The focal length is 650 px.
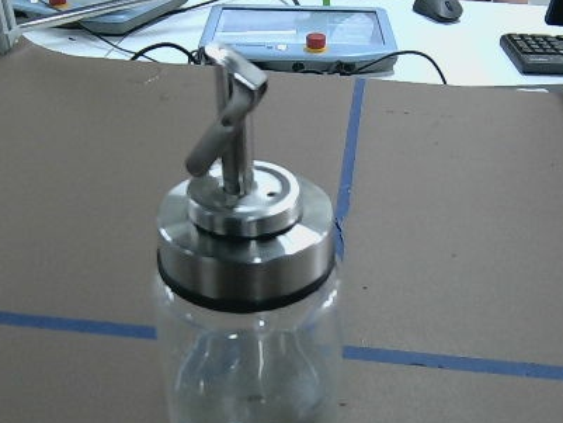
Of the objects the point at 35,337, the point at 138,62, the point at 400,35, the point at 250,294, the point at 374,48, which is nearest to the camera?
the point at 250,294

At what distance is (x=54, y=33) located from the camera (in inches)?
42.09

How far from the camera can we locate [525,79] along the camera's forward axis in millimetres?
960

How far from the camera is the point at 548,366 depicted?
0.356m

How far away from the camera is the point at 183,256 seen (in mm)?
173

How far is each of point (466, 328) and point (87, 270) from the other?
0.241 metres

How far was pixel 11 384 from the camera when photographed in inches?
13.53

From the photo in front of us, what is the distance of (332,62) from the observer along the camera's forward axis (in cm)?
93.2

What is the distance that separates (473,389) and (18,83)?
53.3 centimetres

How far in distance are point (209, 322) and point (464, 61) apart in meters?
0.928

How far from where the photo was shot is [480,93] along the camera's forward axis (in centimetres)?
66.9

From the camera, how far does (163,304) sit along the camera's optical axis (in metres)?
0.188

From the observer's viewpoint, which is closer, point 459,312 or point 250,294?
point 250,294

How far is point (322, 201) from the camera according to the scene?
0.191 meters

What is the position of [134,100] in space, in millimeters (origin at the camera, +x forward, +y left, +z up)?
(638, 141, 106)

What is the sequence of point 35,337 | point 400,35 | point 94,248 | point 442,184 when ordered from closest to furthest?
point 35,337
point 94,248
point 442,184
point 400,35

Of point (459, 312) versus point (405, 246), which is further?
point (405, 246)

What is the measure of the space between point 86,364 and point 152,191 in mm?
176

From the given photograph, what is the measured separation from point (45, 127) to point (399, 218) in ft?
1.062

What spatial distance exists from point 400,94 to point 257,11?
0.518 meters

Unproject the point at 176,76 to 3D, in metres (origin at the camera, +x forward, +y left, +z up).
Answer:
(0.690, 0.109, 0.140)

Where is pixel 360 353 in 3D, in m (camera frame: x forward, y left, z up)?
(0.364, -0.045, -0.081)
